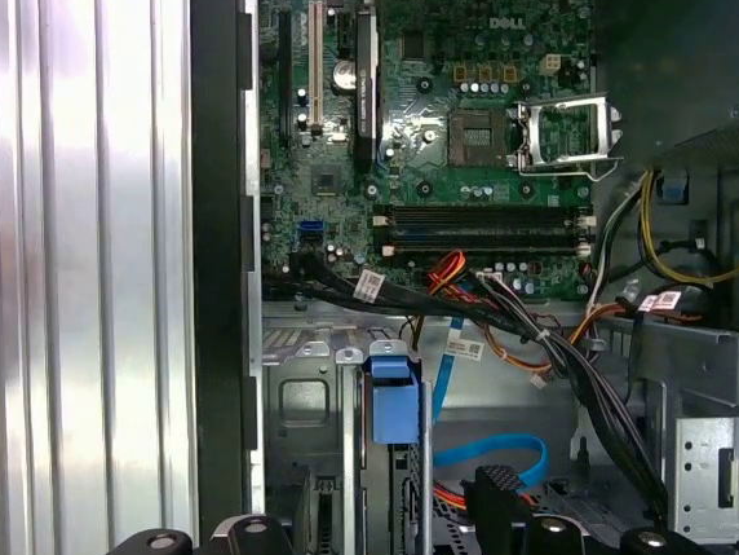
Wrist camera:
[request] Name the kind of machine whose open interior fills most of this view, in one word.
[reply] Computer
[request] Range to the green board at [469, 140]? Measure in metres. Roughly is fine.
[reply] approx. 0.38 m
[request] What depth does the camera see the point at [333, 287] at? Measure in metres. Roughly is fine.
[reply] approx. 0.31 m
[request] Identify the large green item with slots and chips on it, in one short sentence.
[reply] It is a computer motherboard.
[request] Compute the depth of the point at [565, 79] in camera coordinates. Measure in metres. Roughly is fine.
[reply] approx. 0.38 m
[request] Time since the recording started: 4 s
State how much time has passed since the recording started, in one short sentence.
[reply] 4 seconds have passed since the recording started.
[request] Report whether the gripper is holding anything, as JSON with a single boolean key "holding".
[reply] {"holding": false}
